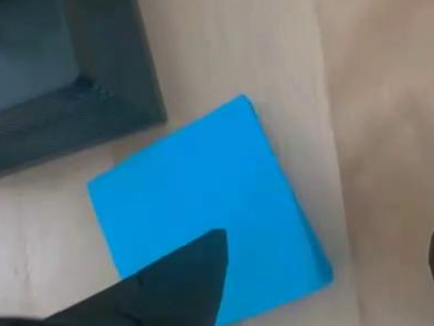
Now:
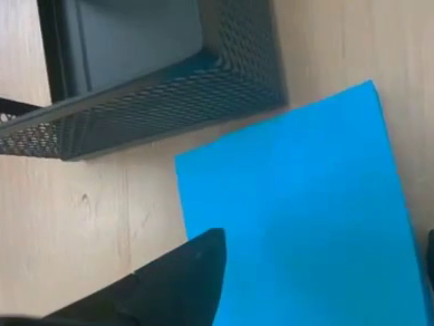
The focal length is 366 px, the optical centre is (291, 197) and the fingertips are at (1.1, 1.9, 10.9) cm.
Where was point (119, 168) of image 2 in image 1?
[12, 191]
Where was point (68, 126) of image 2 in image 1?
out of view
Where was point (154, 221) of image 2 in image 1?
[52, 242]
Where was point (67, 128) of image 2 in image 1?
out of view
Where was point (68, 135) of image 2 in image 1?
out of view
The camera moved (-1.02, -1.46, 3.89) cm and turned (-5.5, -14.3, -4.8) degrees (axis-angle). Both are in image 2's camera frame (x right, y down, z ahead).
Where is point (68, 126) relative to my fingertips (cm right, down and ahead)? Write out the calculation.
In image 1: out of view, so can't triangulate
Depth by eye ~ 10.5 cm
Right of the camera = (x - centre x) * depth / focal length = (68 - 291) * 10.5 / 366 = -6.4 cm
Down from the camera = (y - centre y) * depth / focal length = (126 - 197) * 10.5 / 366 = -2.0 cm
From the fingertips = (right, down, depth) - fingertips = (-6.4, -2.0, 10.5) - (1.1, 1.9, 10.9) = (-7.5, -3.9, -0.4) cm
Between the fingers? no
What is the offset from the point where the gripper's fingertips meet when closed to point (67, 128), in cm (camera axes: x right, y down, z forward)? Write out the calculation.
In image 1: out of view, so can't triangulate
Depth by eye ~ 10.8 cm
Right of the camera = (x - centre x) * depth / focal length = (67 - 291) * 10.8 / 366 = -6.6 cm
Down from the camera = (y - centre y) * depth / focal length = (128 - 197) * 10.8 / 366 = -2.0 cm
From the fingertips = (right, down, depth) - fingertips = (-6.6, -2.0, 10.8) - (1.1, 1.9, 10.9) = (-7.7, -3.9, -0.1) cm
Between the fingers? no
